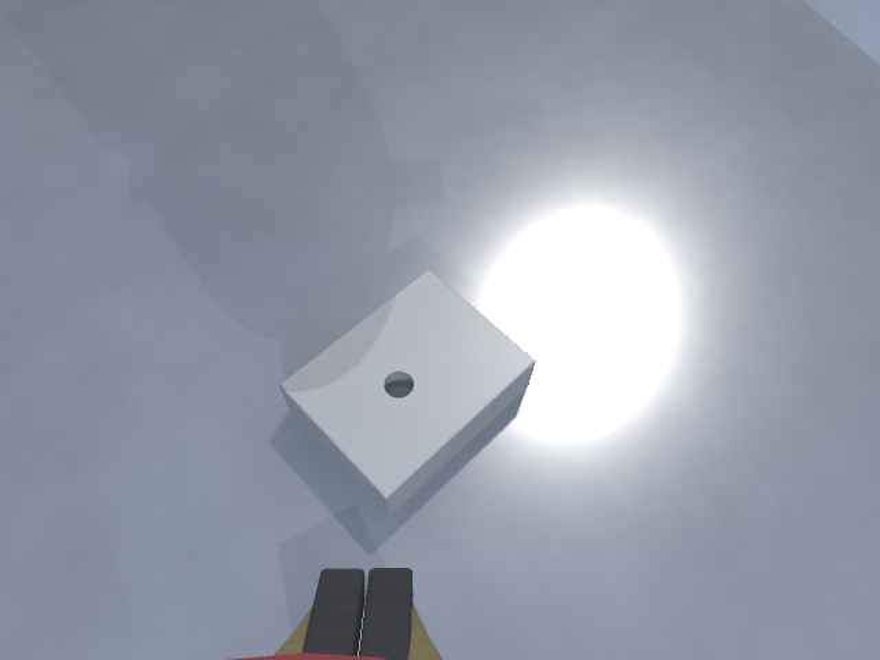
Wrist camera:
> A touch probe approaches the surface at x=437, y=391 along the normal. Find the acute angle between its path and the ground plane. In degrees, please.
~90°
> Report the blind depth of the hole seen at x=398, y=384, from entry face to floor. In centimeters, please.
~1.2cm
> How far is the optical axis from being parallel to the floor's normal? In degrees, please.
~30°
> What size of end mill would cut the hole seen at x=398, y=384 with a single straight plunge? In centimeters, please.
~1.0cm
